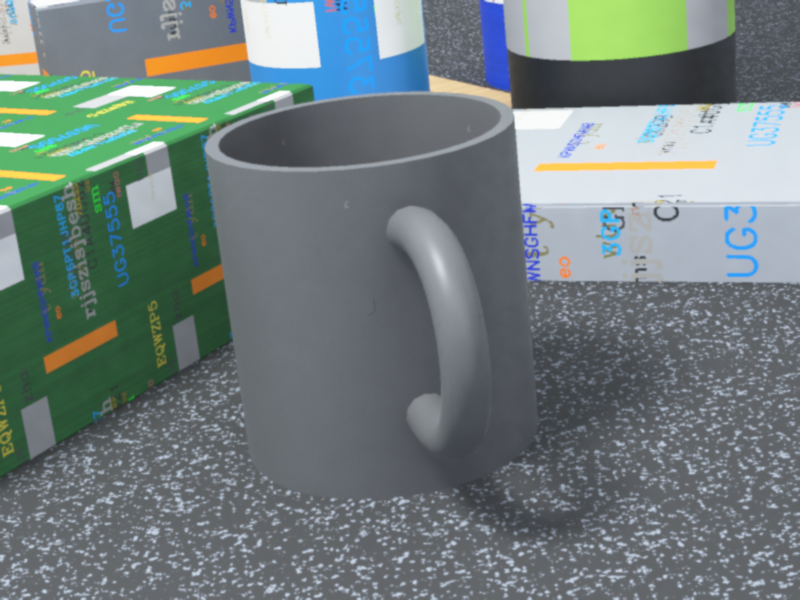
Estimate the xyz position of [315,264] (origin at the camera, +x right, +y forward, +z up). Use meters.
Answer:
(-0.018, 0.331, 0.007)

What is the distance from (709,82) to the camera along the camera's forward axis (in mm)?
582

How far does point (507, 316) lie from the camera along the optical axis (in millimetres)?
350

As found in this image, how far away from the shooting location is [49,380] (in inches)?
15.26

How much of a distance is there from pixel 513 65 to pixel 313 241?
0.290 m

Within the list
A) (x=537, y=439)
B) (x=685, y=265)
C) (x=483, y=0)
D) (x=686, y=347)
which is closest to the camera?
(x=537, y=439)

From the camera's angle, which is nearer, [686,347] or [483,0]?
[686,347]

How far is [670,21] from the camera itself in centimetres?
56.6

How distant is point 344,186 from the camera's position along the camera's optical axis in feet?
1.062

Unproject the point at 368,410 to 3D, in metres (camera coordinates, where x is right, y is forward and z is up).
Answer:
(-0.007, 0.341, -0.024)

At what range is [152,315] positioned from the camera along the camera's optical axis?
0.418 meters

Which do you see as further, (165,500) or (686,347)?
(686,347)

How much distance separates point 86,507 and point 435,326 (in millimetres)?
106

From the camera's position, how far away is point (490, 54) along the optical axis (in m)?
0.727

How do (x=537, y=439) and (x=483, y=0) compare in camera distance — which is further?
(x=483, y=0)

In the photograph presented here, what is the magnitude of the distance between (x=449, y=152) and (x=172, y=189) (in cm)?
11.7

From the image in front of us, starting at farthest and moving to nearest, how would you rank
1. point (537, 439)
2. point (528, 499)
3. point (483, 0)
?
point (483, 0) > point (537, 439) > point (528, 499)

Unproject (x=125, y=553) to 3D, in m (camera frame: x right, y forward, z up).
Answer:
(-0.059, 0.336, -0.054)

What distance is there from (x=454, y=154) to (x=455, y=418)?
58 mm

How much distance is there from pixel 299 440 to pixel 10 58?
0.397m

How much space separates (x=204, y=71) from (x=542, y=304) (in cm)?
23.3

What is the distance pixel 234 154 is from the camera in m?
0.368

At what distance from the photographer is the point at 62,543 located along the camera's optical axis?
344 millimetres
